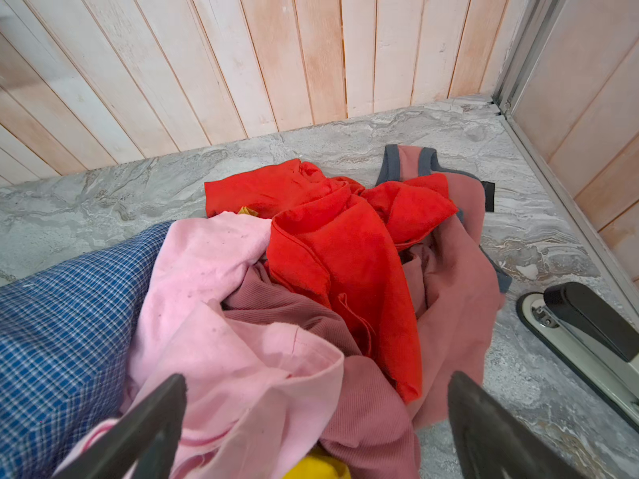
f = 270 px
The difference in camera distance, the spot at column 542, row 74 minus the spot at column 514, row 396, is 161 mm.
The segment joining the spot at column 542, row 74 and the spot at column 395, row 341 has a length of 472 mm.
The photo places the spot at column 572, row 462 at a depth of 230 mm.
Seen from the camera, of the spot at column 102, row 314 and the spot at column 58, row 255 the further one is the spot at column 58, row 255.
Looking at the spot at column 395, row 341 and the spot at column 63, row 151, the one further back is the spot at column 63, row 151.
Between the spot at column 58, row 255 and the spot at column 102, row 314, the distance is 327 mm.
